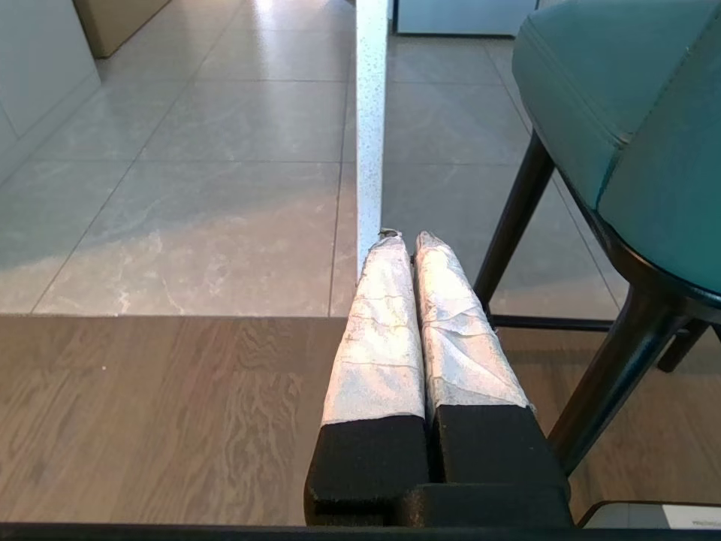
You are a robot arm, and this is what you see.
Give the range difference of the spot at pixel column 306, row 195 relative to the spot at pixel column 288, row 510.
Seen from the camera, the spot at pixel column 306, row 195 lies further off than the spot at pixel column 288, row 510 by about 61 centimetres.
What is the distance between the camera and the spot at pixel column 206, row 277?
The spot at pixel column 206, row 277 is at a depth of 108 centimetres.
The spot at pixel column 256, row 84 is how far from the camera?
The spot at pixel column 256, row 84 lies at roughly 185 centimetres from the camera.
Report the depth value at the spot at pixel column 181, row 49.
In camera coordinates, the spot at pixel column 181, row 49 has a depth of 211 centimetres.
depth from camera for the spot at pixel column 572, row 343
From the lens, the spot at pixel column 572, row 343 is about 95 centimetres away.
How far away does the spot at pixel column 209, row 81 sit from the point where this was shot?
Along the camera's viewing axis, the spot at pixel column 209, row 81 is 187 centimetres out.
What's the spatial distance between the spot at pixel column 256, row 84 and the spot at pixel column 209, row 81?
A string stretched from the spot at pixel column 256, row 84 to the spot at pixel column 209, row 81 would measure 19 centimetres.
How far is the spot at pixel column 181, row 49 from the spot at pixel column 206, row 277?
The Euclidean distance from the spot at pixel column 181, row 49 to the spot at pixel column 206, row 277 measures 147 centimetres.
